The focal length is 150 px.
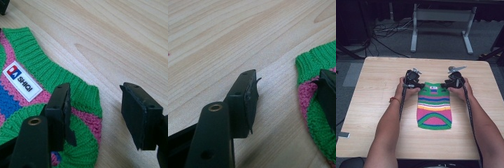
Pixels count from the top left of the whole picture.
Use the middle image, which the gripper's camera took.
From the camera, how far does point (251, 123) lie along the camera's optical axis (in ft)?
0.267

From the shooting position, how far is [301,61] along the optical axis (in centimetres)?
11.6

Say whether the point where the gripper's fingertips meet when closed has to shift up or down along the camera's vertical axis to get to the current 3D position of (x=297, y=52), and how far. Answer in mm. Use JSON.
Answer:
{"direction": "up", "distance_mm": 28}

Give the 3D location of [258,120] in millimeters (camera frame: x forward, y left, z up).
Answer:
(103, -5, -25)

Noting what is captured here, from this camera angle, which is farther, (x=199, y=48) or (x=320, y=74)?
(x=199, y=48)

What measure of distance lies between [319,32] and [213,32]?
3.74 inches

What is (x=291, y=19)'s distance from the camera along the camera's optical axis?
0.141m

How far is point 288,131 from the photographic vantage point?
9.8 cm

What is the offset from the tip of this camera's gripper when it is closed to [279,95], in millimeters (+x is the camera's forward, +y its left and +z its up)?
(1, 9, -6)

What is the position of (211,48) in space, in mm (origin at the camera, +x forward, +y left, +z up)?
(132, 32, 29)

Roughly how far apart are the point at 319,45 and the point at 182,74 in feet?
0.370

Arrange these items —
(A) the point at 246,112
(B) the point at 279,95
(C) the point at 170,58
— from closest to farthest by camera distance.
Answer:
(A) the point at 246,112
(B) the point at 279,95
(C) the point at 170,58

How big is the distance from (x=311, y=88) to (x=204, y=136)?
7.3 cm

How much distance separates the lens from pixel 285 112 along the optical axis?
0.339 feet

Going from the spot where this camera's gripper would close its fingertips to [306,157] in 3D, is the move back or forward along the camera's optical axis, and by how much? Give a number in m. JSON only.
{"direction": "back", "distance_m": 0.018}

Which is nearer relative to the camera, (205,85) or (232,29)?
(205,85)

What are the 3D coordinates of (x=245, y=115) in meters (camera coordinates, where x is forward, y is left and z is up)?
(0.075, 0.003, -0.015)

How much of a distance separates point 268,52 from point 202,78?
5.5 centimetres

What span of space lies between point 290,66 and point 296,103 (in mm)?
31

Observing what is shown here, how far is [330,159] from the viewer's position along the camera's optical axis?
7.9cm

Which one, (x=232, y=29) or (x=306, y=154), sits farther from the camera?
(x=232, y=29)

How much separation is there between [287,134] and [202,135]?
59 mm

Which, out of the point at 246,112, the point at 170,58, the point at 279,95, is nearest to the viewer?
the point at 246,112

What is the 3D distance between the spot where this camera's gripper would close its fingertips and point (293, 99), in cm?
1.0

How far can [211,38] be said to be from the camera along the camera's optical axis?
13.7cm

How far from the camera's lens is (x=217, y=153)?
4.9 cm

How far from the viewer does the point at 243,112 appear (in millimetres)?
74
